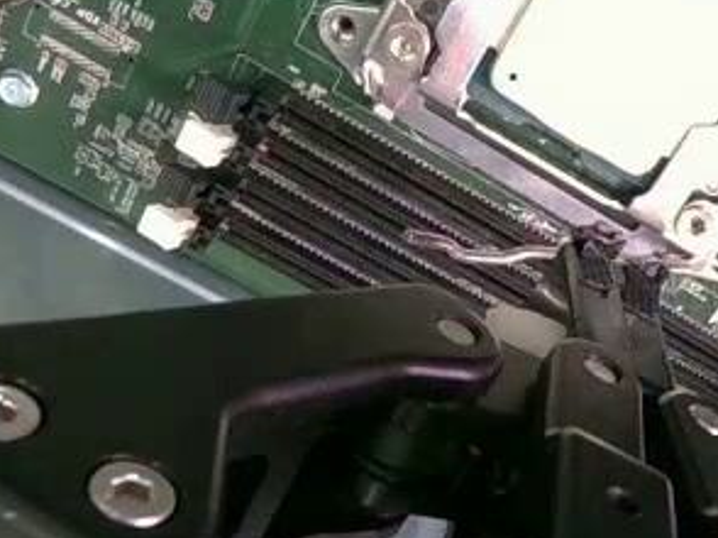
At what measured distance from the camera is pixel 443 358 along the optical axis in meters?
0.108

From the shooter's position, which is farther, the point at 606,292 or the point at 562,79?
the point at 562,79

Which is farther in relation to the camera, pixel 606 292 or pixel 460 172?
pixel 460 172

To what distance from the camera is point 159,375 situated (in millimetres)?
89

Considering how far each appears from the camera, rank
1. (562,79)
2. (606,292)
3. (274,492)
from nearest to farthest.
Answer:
(274,492), (606,292), (562,79)

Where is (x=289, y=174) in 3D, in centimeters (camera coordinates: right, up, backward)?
(-1.4, 1.9, -21.0)

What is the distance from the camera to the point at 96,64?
0.212m

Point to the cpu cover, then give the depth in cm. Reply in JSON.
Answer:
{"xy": [416, 28], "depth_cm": 18.9}

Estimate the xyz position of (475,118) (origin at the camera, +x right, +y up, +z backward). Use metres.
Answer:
(0.024, 0.030, -0.199)

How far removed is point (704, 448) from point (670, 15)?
0.096 meters

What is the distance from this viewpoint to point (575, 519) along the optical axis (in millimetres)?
85

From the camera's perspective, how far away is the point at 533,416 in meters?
0.111

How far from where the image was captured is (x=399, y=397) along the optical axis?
0.347ft

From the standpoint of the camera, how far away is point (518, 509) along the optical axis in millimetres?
100

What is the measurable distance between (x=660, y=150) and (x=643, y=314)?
0.056 metres

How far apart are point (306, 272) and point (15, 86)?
6.9 cm

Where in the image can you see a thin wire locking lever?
(496, 260)

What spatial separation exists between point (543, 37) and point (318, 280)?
2.89 inches

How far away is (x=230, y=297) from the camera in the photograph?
224 millimetres
